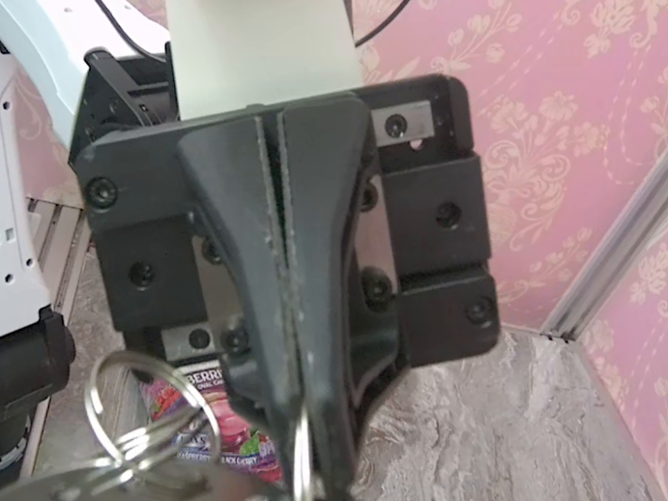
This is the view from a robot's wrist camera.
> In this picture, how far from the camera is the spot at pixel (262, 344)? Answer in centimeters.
approximately 10.4cm
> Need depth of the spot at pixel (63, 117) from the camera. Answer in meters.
approximately 0.310m
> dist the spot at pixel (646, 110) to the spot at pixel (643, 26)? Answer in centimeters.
approximately 11.7cm
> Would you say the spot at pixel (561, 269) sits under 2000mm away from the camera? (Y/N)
Y
